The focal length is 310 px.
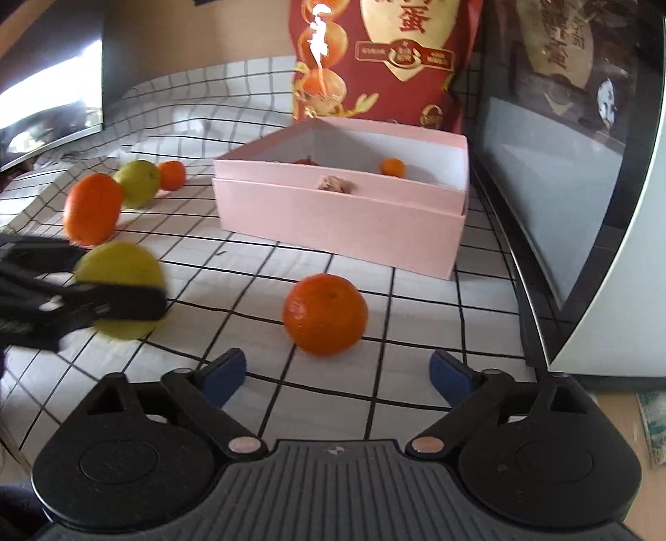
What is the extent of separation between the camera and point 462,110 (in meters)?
0.323

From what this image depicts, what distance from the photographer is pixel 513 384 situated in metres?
0.078

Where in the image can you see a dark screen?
(50,83)

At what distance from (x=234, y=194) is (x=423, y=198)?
149 mm

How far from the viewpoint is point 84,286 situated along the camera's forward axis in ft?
0.372

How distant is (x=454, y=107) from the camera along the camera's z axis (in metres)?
0.318

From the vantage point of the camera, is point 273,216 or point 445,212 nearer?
point 445,212

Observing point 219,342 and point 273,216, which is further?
point 273,216

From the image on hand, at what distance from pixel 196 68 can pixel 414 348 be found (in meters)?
0.620

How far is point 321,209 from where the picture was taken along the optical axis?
0.219 metres

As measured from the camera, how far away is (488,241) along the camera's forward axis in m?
0.260

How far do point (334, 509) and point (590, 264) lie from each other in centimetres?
13.2

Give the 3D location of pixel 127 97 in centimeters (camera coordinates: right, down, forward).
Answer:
(-46.9, -41.1, 48.5)

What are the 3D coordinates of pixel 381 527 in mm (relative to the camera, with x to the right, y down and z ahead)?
(7, 37, 35)

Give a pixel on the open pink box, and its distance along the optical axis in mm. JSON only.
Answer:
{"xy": [341, 221], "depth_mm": 219}

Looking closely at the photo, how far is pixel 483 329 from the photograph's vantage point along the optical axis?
0.588 ft

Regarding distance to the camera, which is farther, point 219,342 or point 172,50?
point 172,50

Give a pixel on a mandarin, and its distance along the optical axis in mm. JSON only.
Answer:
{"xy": [325, 314], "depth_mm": 148}

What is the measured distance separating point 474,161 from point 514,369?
0.954 feet

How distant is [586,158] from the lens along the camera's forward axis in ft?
0.365
